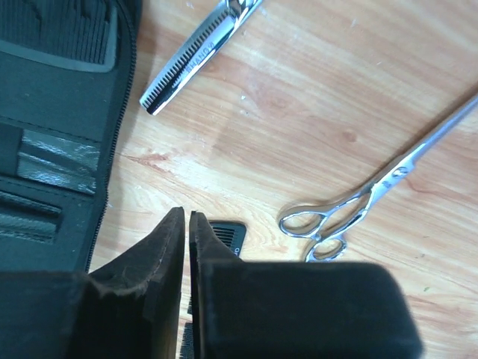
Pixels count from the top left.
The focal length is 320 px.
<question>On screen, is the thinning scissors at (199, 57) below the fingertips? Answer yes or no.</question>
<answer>No.</answer>
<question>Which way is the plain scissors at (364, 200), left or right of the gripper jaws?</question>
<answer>Easy: right.</answer>
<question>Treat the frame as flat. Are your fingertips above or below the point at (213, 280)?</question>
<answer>The fingertips appear above the point at (213, 280) in the frame.</answer>
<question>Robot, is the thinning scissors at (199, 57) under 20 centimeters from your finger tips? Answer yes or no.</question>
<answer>Yes.</answer>
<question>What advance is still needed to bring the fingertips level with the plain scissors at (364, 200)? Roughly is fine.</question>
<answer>I'd say 3 centimeters.</answer>
